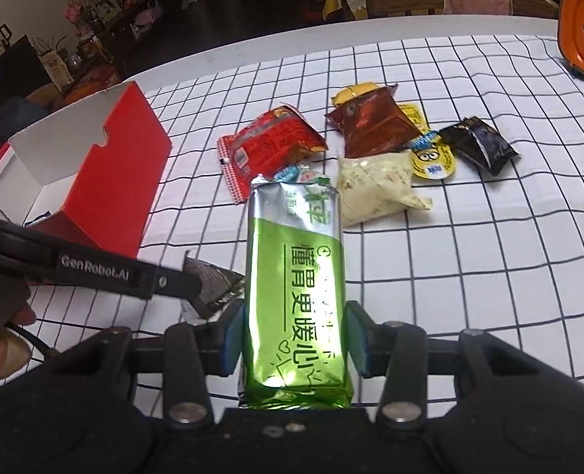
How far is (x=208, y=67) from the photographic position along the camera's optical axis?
58.9 centimetres

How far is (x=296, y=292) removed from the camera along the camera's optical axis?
134 millimetres

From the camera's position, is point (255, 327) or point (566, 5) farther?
point (566, 5)

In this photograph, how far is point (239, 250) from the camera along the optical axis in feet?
1.060

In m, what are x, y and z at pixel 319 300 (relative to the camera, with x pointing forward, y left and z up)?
(0.132, -0.010, -0.023)

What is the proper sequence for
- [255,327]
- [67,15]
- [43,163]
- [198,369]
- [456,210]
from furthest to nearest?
1. [67,15]
2. [43,163]
3. [456,210]
4. [255,327]
5. [198,369]

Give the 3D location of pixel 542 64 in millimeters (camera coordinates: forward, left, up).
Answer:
(379, -354, 240)

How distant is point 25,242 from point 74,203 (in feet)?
0.538

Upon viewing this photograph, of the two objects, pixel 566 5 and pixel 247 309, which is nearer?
pixel 247 309

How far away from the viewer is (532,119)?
327 mm

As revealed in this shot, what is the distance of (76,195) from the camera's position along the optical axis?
0.896 feet

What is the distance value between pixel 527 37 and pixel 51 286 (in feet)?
2.453

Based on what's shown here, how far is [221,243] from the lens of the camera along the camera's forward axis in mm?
333

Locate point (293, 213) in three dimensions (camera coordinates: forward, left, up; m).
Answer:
(0.150, -0.001, 0.010)

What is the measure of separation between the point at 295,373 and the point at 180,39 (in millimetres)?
3485

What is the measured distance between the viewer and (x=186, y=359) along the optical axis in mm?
77

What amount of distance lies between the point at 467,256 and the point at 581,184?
0.508 ft

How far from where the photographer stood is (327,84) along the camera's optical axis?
453 millimetres

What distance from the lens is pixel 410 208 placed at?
11.08 inches

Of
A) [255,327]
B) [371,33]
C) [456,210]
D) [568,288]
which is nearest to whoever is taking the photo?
[255,327]

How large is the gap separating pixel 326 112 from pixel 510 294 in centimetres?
29.0

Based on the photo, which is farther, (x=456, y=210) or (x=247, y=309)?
(x=456, y=210)

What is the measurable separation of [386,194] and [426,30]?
0.402 metres
